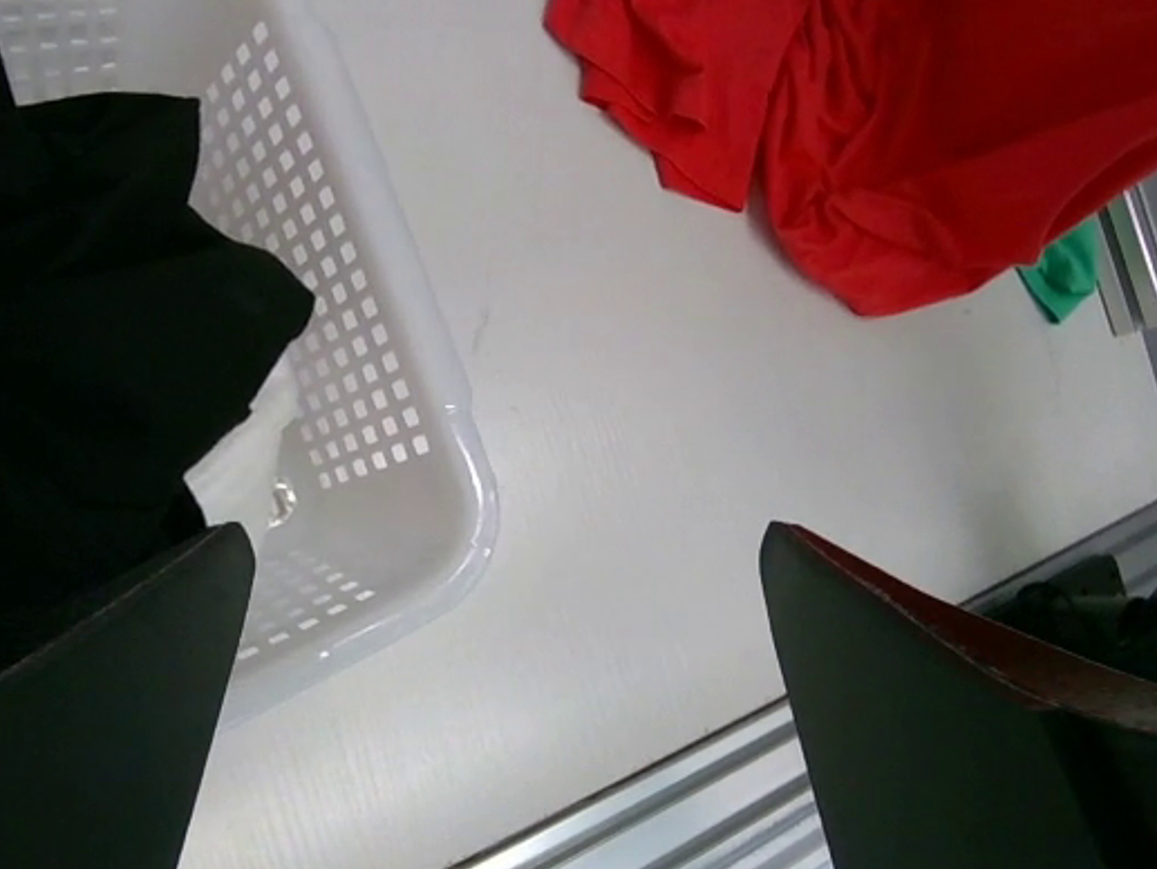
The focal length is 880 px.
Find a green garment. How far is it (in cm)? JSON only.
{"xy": [1061, 278], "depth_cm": 65.1}
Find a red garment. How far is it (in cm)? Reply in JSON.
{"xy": [938, 92], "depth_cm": 55.0}
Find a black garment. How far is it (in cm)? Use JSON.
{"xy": [27, 334], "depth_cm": 22.9}
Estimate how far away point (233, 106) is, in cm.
32.3
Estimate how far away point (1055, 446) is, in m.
0.642
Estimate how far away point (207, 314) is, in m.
0.267
